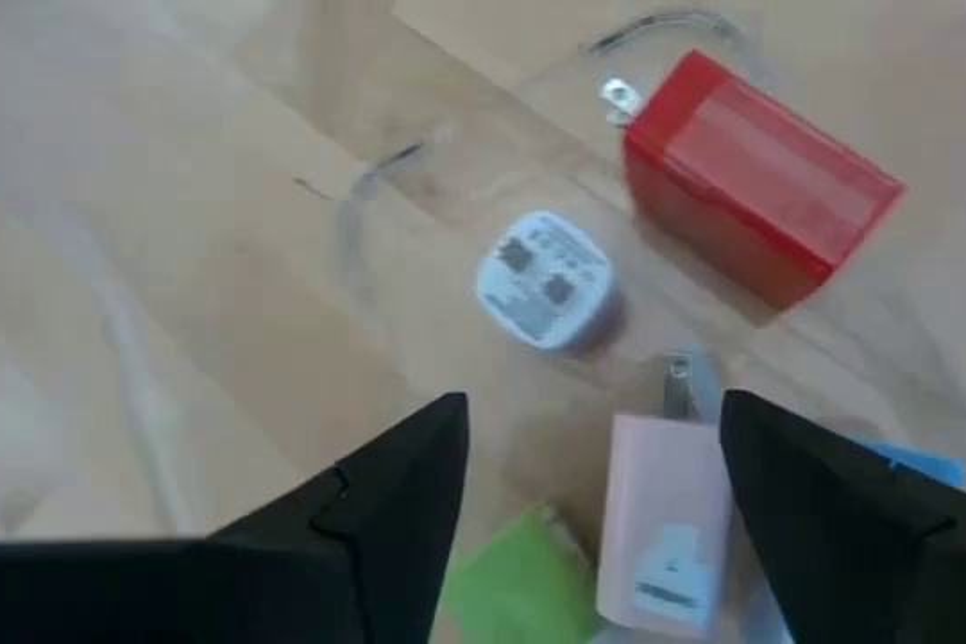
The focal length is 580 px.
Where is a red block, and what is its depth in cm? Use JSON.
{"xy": [750, 185], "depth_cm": 12.3}
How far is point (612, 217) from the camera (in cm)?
17.9
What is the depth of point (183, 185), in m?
0.214
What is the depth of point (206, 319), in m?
0.205
